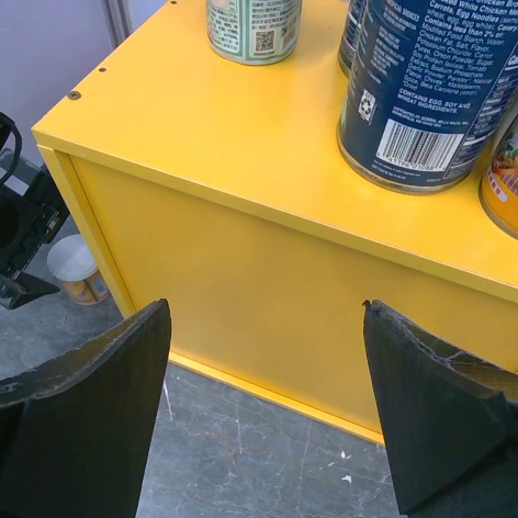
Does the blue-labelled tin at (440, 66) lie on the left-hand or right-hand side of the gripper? Right
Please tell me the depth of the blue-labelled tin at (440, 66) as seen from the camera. 178 mm
